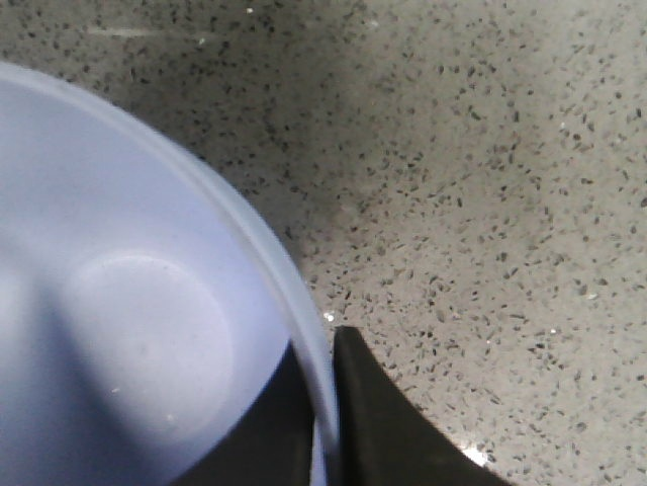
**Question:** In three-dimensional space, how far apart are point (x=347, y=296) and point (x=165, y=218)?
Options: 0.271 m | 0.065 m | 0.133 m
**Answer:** 0.065 m

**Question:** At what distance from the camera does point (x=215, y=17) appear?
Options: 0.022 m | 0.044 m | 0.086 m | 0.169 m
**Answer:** 0.169 m

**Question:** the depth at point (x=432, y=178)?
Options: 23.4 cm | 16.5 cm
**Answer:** 16.5 cm

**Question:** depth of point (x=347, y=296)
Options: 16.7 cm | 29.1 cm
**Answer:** 16.7 cm

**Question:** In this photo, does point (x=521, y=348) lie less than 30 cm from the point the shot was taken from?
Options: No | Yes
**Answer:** Yes

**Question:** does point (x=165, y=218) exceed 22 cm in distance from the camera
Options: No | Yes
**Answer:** No

